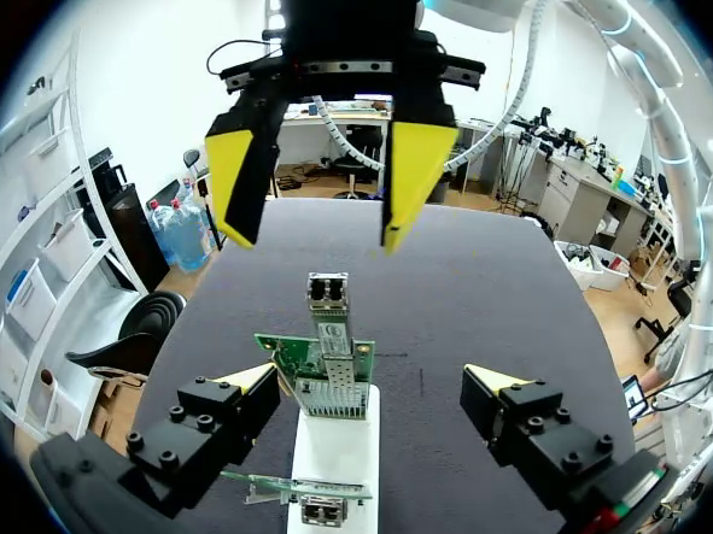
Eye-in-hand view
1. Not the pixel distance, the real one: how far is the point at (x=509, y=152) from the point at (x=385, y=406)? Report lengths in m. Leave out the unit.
2.65
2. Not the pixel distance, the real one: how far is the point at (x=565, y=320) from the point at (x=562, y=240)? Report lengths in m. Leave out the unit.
1.69
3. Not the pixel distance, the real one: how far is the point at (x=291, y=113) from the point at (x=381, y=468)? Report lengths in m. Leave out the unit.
2.79
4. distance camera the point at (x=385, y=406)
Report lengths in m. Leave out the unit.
0.23
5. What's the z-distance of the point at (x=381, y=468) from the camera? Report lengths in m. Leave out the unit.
0.18
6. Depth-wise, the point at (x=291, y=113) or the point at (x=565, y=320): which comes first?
point at (x=565, y=320)
